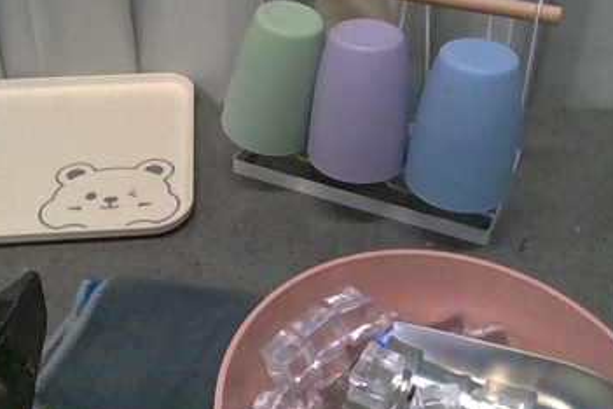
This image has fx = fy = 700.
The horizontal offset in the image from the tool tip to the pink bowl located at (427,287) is nine centimetres to the right.
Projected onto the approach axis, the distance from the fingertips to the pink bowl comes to twenty-two centimetres.
